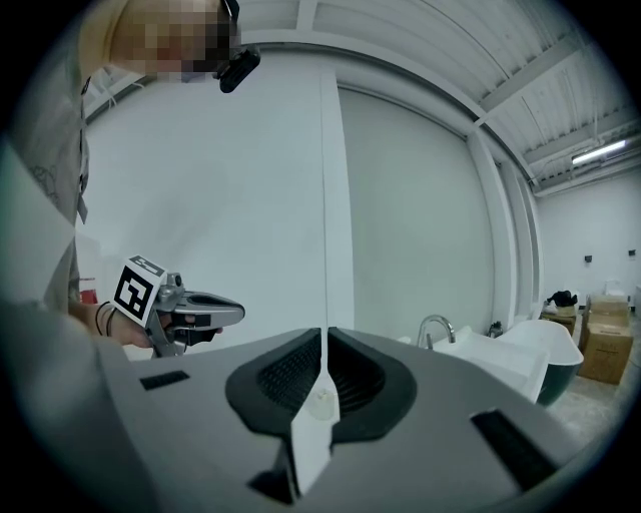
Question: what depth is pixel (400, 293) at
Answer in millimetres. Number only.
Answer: 721

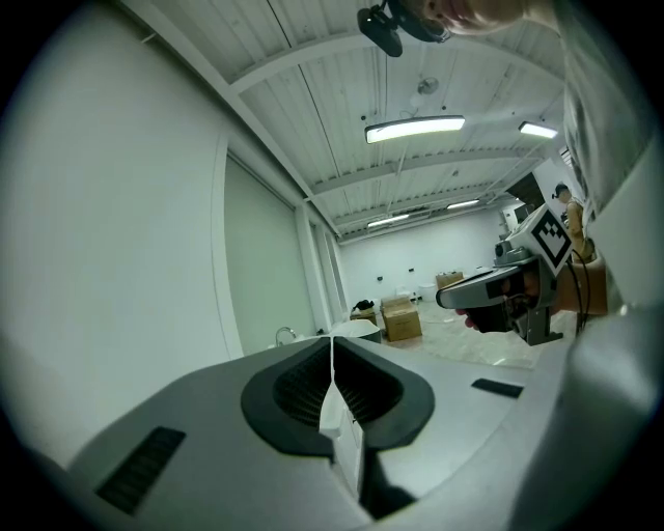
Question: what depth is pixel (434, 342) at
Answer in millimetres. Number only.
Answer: 2015

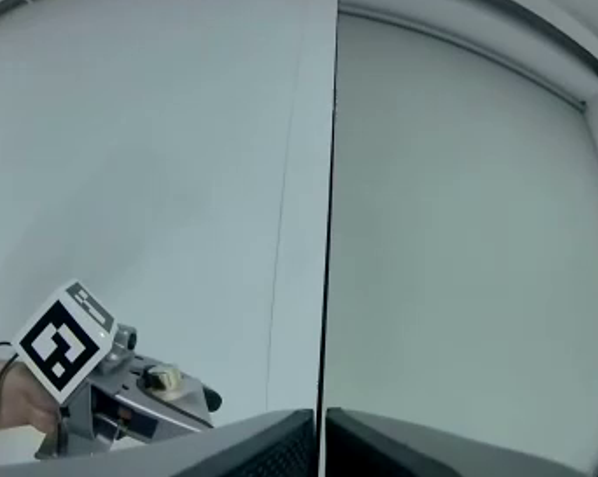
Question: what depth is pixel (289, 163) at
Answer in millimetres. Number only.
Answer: 566

